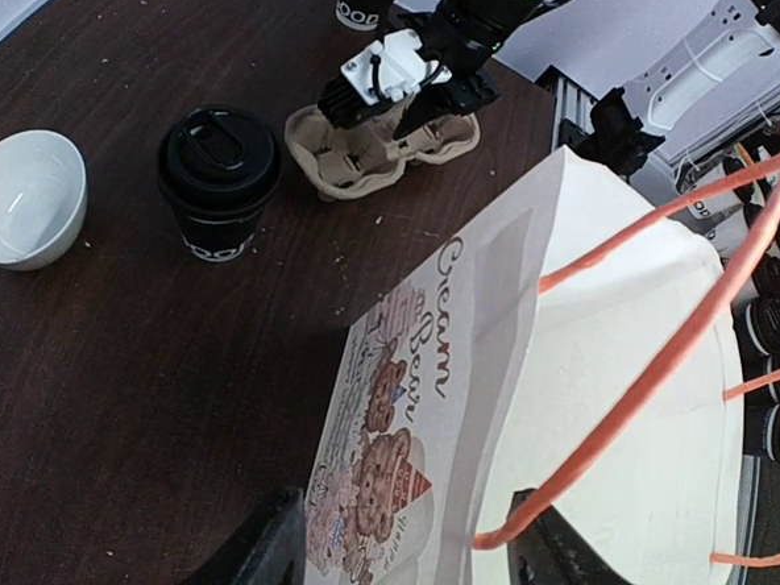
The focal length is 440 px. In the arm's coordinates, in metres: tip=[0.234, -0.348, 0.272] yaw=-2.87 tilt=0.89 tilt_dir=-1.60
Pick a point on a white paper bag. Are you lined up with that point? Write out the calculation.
White paper bag: at (474, 381)
Spot straight below the gripper: (289, 473)
Offset right in the image ≈ 0.031 m
Offset up in the image ≈ 0.037 m
Image right, in the arm's axes = (cos(yaw), sin(yaw)) = (cos(-2.87), sin(-2.87)) = (-0.963, -0.268)
Image up, in the arm's axes = (-sin(yaw), cos(yaw)) = (0.268, -0.963)
Move = offset right × image right + offset up × image up = 0.031 × (-0.963, -0.268) + 0.037 × (0.268, -0.963) = (-0.020, -0.044) m
Target = tip + move = (0.234, -0.348) + (-0.020, -0.044) = (0.214, -0.392) m
Distance to move = √((-0.020)² + (-0.044)²) = 0.048 m
Lined up (within 0.02 m)? 0.048 ≥ 0.02, so no
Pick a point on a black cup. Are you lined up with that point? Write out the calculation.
Black cup: at (220, 157)
Spot straight below the gripper: (289, 473)
Offset right in the image ≈ -0.078 m
Offset up in the image ≈ 0.186 m
Image right, in the arm's axes = (cos(yaw), sin(yaw)) = (cos(-2.87), sin(-2.87)) = (-0.963, -0.268)
Image up, in the arm's axes = (-sin(yaw), cos(yaw)) = (0.268, -0.963)
Move = offset right × image right + offset up × image up = -0.078 × (-0.963, -0.268) + 0.186 × (0.268, -0.963) = (0.125, -0.158) m
Target = tip + move = (0.234, -0.348) + (0.125, -0.158) = (0.359, -0.506) m
Distance to move = √(0.125² + (-0.158)²) = 0.201 m
Lined up (within 0.02 m)? 0.201 ≥ 0.02, so no
